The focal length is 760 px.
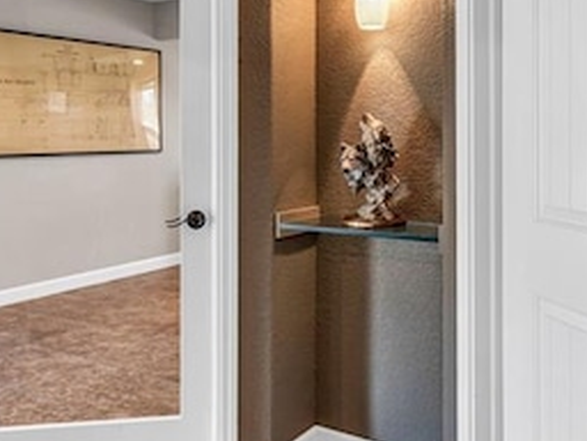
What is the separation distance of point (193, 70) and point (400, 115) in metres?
0.73

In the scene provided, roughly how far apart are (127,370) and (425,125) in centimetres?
133

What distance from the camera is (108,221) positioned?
2573 mm

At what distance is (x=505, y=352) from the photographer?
209cm

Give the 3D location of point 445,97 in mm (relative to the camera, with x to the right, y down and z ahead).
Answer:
(434, -356, 2190)

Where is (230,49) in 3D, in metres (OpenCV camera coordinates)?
(-0.21, -0.58, 2.53)

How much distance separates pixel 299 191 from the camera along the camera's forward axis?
2.77 metres

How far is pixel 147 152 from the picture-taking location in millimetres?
2597

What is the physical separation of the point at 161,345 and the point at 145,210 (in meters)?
0.48

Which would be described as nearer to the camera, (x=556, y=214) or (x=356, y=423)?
(x=556, y=214)

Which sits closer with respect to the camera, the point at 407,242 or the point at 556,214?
the point at 556,214

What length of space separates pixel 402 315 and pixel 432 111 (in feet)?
2.36

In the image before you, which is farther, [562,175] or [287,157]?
[287,157]

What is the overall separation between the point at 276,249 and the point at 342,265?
310 mm

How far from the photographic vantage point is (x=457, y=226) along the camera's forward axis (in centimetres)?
215

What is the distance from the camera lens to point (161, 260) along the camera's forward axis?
103 inches

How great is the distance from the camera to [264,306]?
267cm

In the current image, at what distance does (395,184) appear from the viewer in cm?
258

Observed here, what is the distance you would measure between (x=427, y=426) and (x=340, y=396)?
342mm

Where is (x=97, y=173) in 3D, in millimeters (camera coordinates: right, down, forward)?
(-665, -162, 2548)

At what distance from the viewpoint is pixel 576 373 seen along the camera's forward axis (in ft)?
5.95
